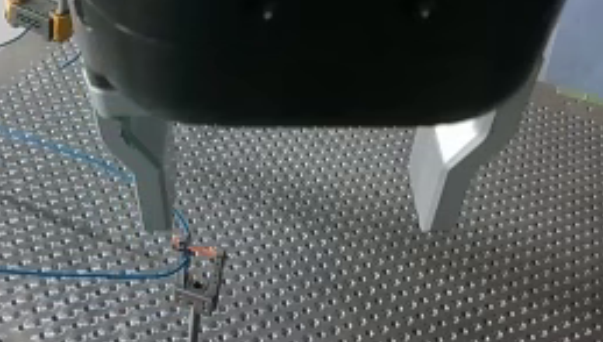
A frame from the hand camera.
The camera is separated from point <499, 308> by 0.701 m.
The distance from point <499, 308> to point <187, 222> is 0.316 m.
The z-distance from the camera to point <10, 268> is 0.631 m.
